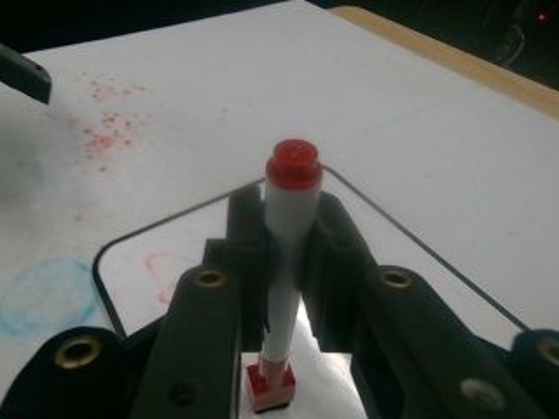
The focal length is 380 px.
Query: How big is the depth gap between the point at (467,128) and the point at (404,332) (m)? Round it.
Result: 0.26
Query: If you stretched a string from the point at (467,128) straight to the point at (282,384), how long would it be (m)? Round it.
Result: 0.27
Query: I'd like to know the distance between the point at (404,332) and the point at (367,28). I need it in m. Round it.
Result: 0.50
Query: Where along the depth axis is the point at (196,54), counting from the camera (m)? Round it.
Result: 0.38
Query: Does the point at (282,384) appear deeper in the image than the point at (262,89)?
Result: no
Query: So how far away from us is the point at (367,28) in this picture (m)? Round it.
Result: 0.49
